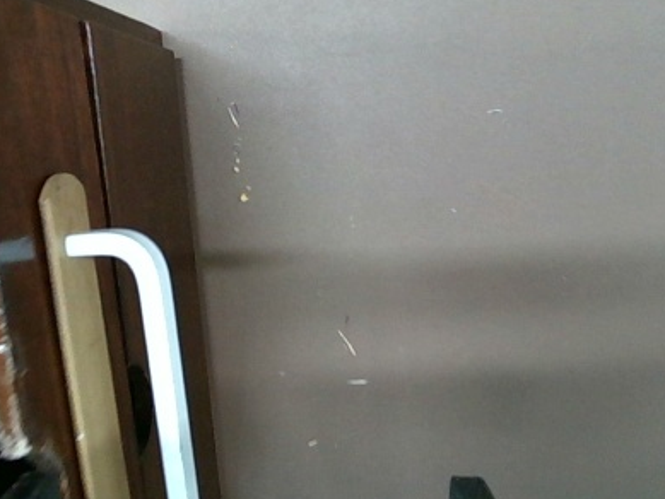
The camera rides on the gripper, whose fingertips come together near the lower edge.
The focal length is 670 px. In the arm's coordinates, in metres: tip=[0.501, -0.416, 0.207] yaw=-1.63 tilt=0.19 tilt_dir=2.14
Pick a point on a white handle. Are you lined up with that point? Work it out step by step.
White handle: at (123, 243)
Going straight down, the gripper lands at: (336, 278)
Gap right in the picture ≈ -0.057 m
Gap up in the picture ≈ 0.051 m
Picture right, in the arm's axes = (cos(yaw), sin(yaw)) = (cos(-1.63), sin(-1.63)) = (-0.059, -0.998)
Picture up, in the arm's axes = (-sin(yaw), cos(yaw)) = (0.998, -0.059)
Move = gap right * picture right + gap up * picture up = -0.057 * (-0.059, -0.998) + 0.051 * (0.998, -0.059) = (0.054, 0.054) m
Target = tip + move = (0.501, -0.416) + (0.054, 0.054) = (0.555, -0.362) m
Length of the move = sqrt(0.054^2 + 0.054^2) = 0.076 m
Lined up (within 0.02 m)? 0.076 >= 0.02, so no
